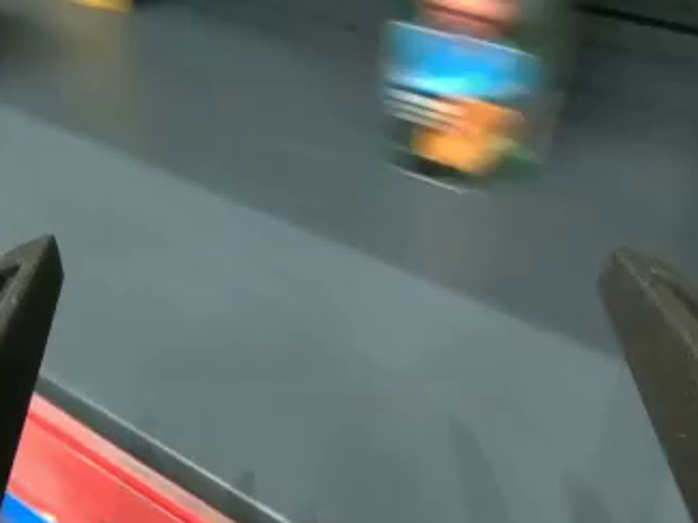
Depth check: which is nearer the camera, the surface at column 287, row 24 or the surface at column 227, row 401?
The surface at column 227, row 401
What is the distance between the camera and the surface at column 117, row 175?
About 35.2 cm
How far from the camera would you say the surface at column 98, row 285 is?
About 29.3 cm
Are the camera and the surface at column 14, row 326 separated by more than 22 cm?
No
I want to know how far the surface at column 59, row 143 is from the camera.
About 36.8 cm
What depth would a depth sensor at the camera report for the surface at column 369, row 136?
About 39.8 cm
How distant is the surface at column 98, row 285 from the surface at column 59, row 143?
About 11.5 cm
